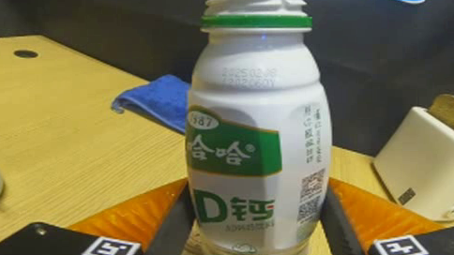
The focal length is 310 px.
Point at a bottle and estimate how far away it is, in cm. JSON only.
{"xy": [258, 119], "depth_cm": 10.0}
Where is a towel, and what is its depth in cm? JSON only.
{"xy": [133, 100], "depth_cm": 44.5}
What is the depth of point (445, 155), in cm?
33.3
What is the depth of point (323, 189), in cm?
12.4
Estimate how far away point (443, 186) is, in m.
0.312
